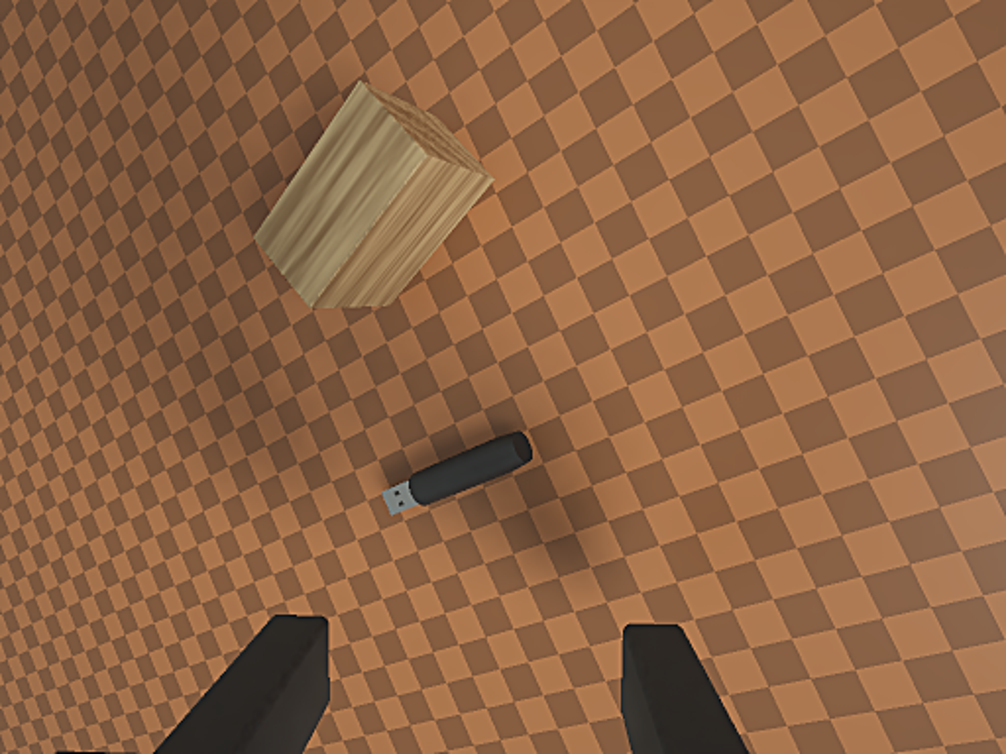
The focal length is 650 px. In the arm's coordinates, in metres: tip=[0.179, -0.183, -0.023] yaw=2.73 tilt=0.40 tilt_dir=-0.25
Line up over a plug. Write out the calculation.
Plug: at (460, 472)
Going straight down, the gripper lands at: (552, 574)
Error right in the image: about -0.025 m
Error up in the image: about 0.032 m
Image right, in the arm's axes = (cos(yaw), sin(yaw)) = (cos(2.73), sin(2.73)) = (-0.916, 0.400)
Image up, in the arm's axes = (-sin(yaw), cos(yaw)) = (-0.400, -0.916)
Move = error right * image right + error up * image up = -0.025 * (-0.916, 0.400) + 0.032 * (-0.400, -0.916) = (0.010, -0.039) m
Target = tip + move = (0.179, -0.183) + (0.010, -0.039) = (0.189, -0.222) m
Distance to move = sqrt(0.010^2 + (-0.039)^2) = 0.040 m
Lined up before moving (within 0.02 m)? 0.040 >= 0.02, so no
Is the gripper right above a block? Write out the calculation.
Block: at (370, 203)
Going straight down, the gripper lands at: (552, 574)
Error right in the image: about -0.036 m
Error up in the image: about 0.105 m
Image right, in the arm's axes = (cos(yaw), sin(yaw)) = (cos(2.73), sin(2.73)) = (-0.916, 0.400)
Image up, in the arm's axes = (-sin(yaw), cos(yaw)) = (-0.400, -0.916)
Move = error right * image right + error up * image up = -0.036 * (-0.916, 0.400) + 0.105 * (-0.400, -0.916) = (-0.009, -0.111) m
Target = tip + move = (0.179, -0.183) + (-0.009, -0.111) = (0.170, -0.294) m
Distance to move = sqrt((-0.009)^2 + (-0.111)^2) = 0.111 m
Lined up (within 0.02 m)? 0.111 >= 0.02, so no
